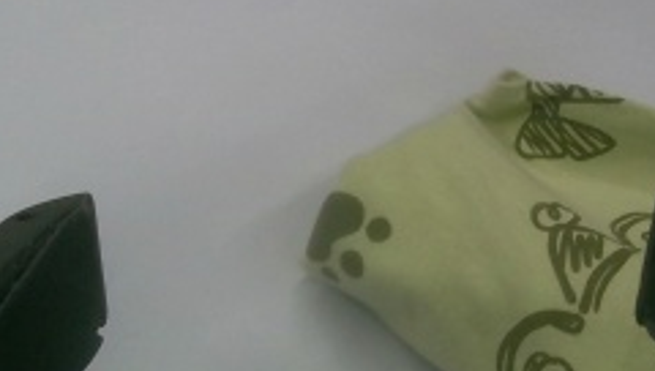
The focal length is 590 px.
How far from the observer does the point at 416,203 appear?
0.578 ft

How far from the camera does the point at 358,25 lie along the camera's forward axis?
321 millimetres

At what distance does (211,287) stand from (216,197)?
0.040m

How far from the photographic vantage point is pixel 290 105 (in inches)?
10.38

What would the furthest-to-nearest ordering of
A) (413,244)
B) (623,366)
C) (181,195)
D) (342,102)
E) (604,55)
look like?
(604,55) → (342,102) → (181,195) → (413,244) → (623,366)

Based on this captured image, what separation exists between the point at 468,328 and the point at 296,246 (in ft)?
0.229

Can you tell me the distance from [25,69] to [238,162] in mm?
111

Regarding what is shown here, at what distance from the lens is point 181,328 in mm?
179

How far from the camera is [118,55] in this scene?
27.4 cm

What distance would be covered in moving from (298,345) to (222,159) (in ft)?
0.282

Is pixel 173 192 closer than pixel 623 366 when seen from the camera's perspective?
No

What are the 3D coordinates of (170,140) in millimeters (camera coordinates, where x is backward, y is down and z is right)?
(-238, -18, -64)

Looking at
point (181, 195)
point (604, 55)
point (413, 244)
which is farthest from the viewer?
point (604, 55)

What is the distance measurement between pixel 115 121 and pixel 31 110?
36 millimetres

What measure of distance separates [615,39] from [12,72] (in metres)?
0.319

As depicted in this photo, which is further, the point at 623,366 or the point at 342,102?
the point at 342,102

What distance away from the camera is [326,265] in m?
0.182

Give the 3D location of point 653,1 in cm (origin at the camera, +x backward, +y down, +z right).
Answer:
(-38.6, -11.9, 21.1)

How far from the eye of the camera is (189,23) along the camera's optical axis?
30.2 centimetres

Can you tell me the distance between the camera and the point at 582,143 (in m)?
0.221

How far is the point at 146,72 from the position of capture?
0.268m

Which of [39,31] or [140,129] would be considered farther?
[39,31]

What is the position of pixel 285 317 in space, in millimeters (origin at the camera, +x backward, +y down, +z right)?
(-187, 42, -14)
